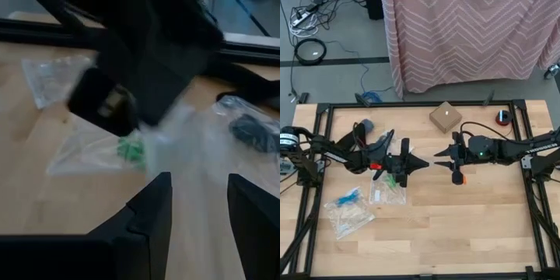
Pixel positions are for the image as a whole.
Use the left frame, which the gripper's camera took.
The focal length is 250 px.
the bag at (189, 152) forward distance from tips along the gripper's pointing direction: 22 cm
